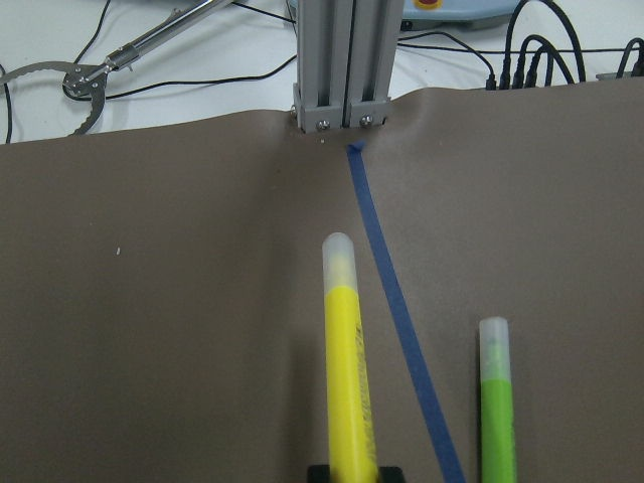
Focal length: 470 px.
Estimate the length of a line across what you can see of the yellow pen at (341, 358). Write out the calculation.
Actual span: about 1.5 cm
Edges: (326, 359), (363, 357)
Apparent span = sqrt((363 - 326)^2 + (359 - 357)^2) = 37 px
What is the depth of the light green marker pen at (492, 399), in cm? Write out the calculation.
Actual span: about 1.5 cm
Edges: (481, 400), (511, 399)
Apparent span = sqrt((511 - 481)^2 + (400 - 399)^2) = 30 px
Distance = focal length * actual span / apparent span = 470 * 1.5 / 30 = 23.5 cm
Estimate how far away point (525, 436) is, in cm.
23.7
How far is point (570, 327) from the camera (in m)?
0.271
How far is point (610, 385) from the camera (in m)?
0.252
